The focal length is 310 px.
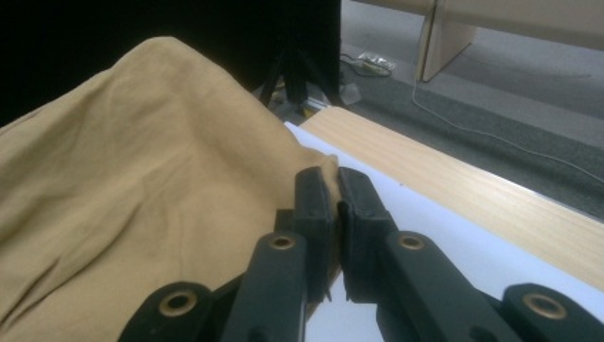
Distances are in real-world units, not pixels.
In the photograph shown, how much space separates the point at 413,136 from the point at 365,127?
3.341ft

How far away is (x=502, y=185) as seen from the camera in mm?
381

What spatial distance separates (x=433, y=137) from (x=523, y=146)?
362 millimetres

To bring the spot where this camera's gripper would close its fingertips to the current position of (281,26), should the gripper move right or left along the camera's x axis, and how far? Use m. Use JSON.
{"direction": "left", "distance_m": 0.096}

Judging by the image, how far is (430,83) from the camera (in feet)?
5.48

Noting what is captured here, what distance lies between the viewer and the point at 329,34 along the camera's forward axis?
128.4 cm

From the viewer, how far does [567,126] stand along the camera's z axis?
1360 mm

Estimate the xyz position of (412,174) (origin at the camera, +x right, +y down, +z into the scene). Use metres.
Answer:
(0.146, 0.005, 0.407)

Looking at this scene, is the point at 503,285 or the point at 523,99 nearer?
the point at 503,285

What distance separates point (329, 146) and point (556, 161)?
127.1cm

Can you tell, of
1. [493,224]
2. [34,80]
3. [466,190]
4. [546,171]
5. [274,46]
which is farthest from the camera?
[274,46]

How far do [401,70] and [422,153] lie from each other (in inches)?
59.27

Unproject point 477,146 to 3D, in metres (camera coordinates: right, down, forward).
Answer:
(0.764, -0.108, 1.334)

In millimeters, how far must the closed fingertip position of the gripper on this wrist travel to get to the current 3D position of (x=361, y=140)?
363

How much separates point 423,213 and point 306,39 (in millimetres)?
1195

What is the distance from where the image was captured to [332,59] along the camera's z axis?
1.37 metres

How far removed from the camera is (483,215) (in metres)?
0.35

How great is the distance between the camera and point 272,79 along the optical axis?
57.06 inches

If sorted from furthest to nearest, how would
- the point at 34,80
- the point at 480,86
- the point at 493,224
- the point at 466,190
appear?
the point at 480,86, the point at 34,80, the point at 466,190, the point at 493,224

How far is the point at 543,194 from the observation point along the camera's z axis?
3.767ft

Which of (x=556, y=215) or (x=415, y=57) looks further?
(x=415, y=57)

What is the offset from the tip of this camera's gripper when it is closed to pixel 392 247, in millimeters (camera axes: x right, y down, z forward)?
(11, 10, -44)

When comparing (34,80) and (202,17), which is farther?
(202,17)

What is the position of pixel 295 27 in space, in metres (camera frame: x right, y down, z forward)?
(-0.026, -0.620, 1.336)

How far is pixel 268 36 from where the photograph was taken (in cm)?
138.0

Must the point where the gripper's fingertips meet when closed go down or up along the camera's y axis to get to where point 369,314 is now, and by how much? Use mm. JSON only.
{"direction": "down", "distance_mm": 122}
